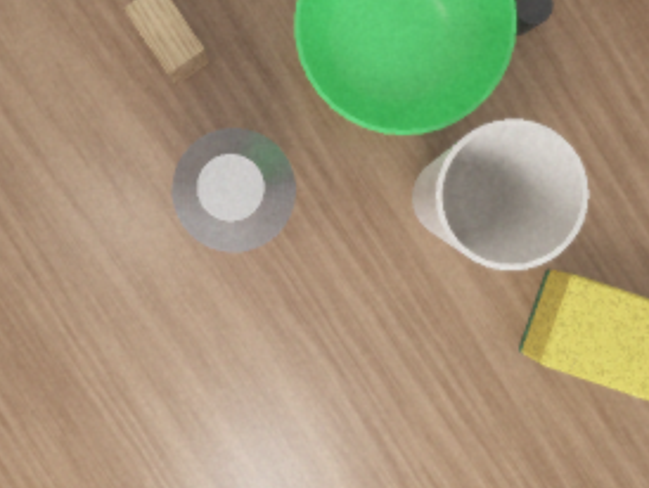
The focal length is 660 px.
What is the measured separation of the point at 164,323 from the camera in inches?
17.98

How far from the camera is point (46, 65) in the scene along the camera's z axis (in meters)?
0.44

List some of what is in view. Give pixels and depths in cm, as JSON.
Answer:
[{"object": "cup", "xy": [505, 195], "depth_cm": 45.6}, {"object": "bowl", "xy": [406, 22], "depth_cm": 46.0}, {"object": "block", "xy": [166, 34], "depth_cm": 40.6}, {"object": "cap", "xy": [531, 8], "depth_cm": 44.4}, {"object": "bottle", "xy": [233, 190], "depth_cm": 29.2}, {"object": "sponge", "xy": [614, 337], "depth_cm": 45.2}]

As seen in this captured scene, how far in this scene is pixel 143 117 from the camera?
44.6cm

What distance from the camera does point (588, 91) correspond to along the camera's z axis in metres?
0.48
